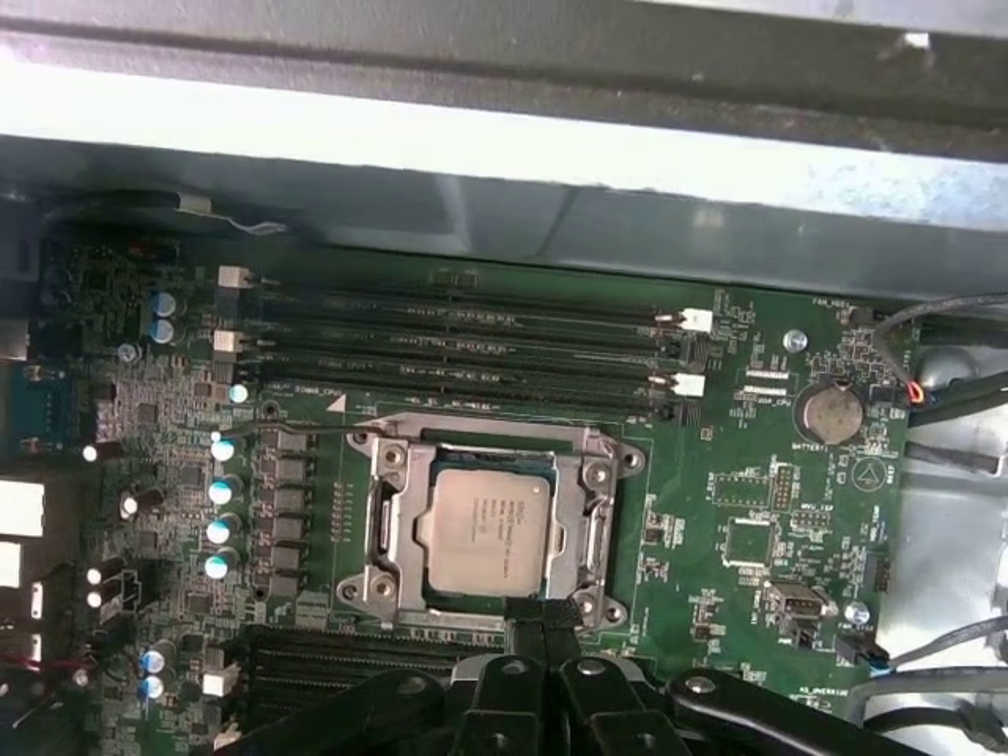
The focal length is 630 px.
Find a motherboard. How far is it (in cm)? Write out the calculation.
Location: (340, 449)
Edge pixels: (88, 494), (898, 494)
Apparent size = 898 - 88 = 810 px
True size ≈ 29.0 cm
Depth = focal length * true size / apparent size = 630 * 29.0 / 810 = 22.6 cm
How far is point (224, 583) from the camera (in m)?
0.225
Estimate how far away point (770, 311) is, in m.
0.218
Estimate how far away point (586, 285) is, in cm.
21.5
